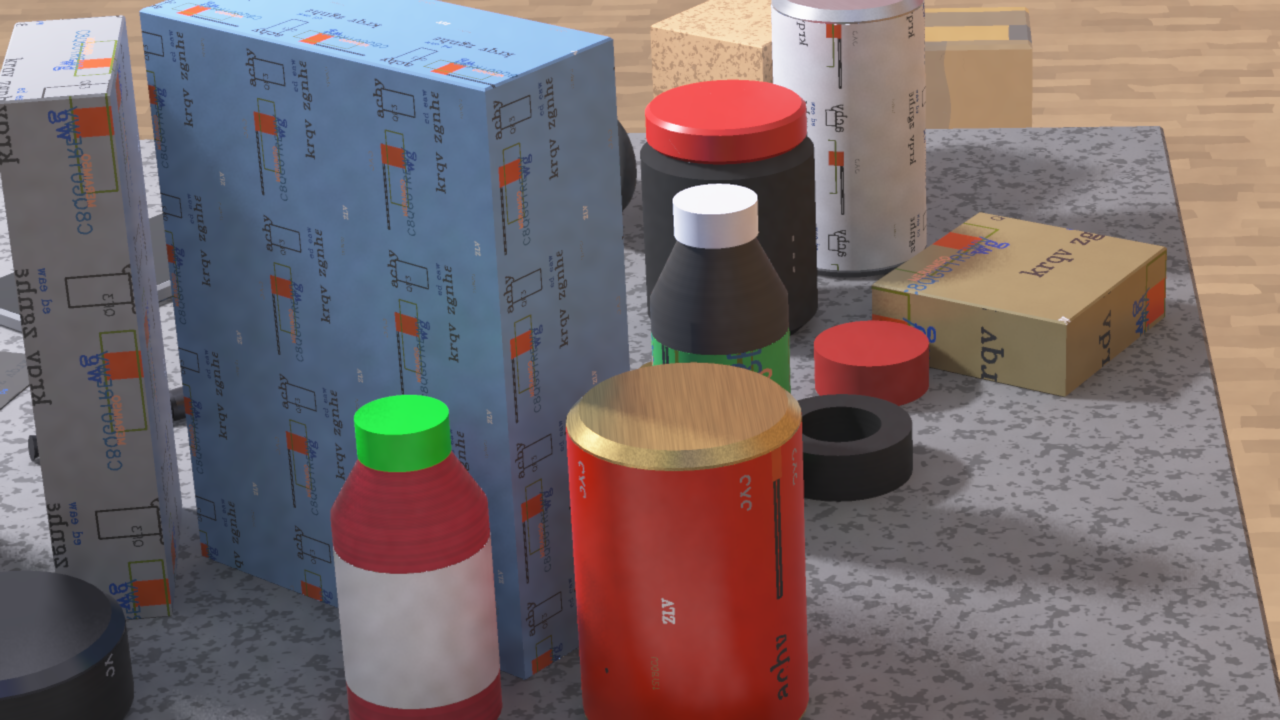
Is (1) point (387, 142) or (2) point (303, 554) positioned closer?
(1) point (387, 142)

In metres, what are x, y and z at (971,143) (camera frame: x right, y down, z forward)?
(0.162, -0.106, 1.487)

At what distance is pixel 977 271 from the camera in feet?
4.102

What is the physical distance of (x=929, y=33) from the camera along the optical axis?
3.040 m

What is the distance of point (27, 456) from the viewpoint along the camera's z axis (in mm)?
1204

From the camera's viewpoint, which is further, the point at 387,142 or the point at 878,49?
the point at 878,49

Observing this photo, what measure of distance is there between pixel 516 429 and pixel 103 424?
0.154m

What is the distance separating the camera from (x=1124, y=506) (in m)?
1.121

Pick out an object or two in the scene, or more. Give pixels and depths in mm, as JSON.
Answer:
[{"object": "bottle", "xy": [414, 572], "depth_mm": 960}, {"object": "box", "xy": [1026, 301], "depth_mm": 1219}]

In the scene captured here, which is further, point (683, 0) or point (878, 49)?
point (683, 0)

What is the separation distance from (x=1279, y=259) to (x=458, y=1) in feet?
5.067

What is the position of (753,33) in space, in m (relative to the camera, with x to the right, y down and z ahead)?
(0.051, -0.145, 1.358)

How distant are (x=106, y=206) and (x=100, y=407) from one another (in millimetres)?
73

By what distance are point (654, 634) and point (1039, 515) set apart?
0.730ft

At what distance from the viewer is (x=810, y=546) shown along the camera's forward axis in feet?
3.620

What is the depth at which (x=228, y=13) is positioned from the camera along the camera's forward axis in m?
1.024

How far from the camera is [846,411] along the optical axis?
116.8cm

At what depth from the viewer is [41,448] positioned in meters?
1.045
